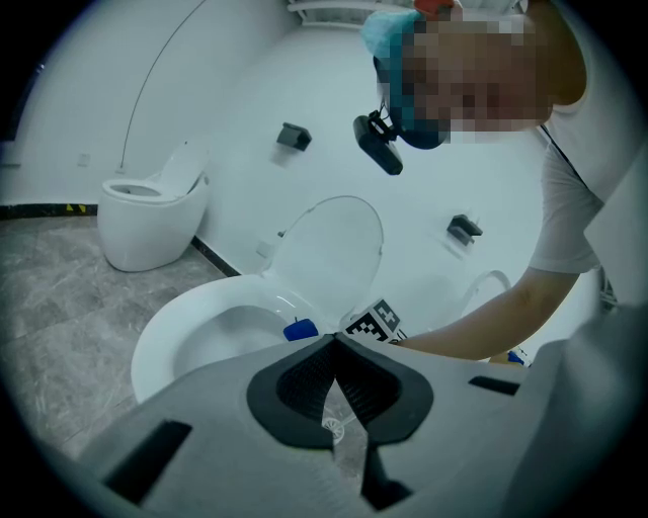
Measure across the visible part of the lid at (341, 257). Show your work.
True size: about 33.8 cm
Endpoints: (297, 222), (371, 281)
Size in the image = sqrt((371 - 297)^2 + (281 - 222)^2) = 95 px
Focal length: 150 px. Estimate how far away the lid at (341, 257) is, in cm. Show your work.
Depth = focal length * true size / size in the image = 150 * 33.8 / 95 = 53.4 cm
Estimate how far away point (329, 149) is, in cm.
79.0
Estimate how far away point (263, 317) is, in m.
0.44
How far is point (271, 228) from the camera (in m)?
0.91
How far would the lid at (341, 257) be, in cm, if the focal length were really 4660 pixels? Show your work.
Depth = focal length * true size / size in the image = 4660 * 33.8 / 95 = 1658.0 cm
